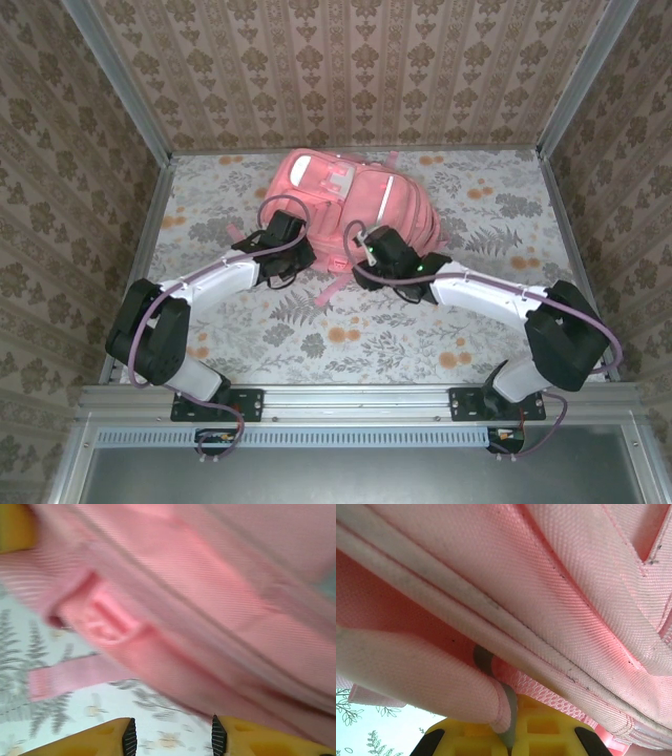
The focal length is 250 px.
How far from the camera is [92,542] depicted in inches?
4.80

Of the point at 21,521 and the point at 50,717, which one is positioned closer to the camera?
the point at 21,521

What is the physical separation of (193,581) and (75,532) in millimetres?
63

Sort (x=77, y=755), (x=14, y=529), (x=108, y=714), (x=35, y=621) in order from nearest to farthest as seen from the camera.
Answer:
(x=77, y=755)
(x=14, y=529)
(x=108, y=714)
(x=35, y=621)

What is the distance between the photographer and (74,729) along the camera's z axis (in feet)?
0.63

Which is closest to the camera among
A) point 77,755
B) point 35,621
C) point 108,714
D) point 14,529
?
point 77,755

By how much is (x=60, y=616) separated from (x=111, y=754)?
99mm

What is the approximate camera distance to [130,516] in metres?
0.12

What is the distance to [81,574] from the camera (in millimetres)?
134

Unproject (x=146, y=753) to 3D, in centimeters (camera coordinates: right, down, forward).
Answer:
(-1.6, 9.1, 18.3)

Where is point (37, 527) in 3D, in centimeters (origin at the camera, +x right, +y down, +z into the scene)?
(-7.3, -5.8, 14.1)

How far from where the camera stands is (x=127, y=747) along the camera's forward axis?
81mm

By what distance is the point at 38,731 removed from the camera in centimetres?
19.6

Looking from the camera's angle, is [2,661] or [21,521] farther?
[2,661]

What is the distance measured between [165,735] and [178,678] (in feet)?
0.24

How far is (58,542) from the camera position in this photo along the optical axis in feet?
0.44

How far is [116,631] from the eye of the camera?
0.437 ft

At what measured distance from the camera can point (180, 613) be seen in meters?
0.12

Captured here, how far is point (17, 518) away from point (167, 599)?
0.09 m

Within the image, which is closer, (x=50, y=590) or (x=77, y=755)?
(x=77, y=755)

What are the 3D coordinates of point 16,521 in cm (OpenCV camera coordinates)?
(-7.8, -5.6, 13.0)

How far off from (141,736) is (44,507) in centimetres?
15.9

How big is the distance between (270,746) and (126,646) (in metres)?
0.09
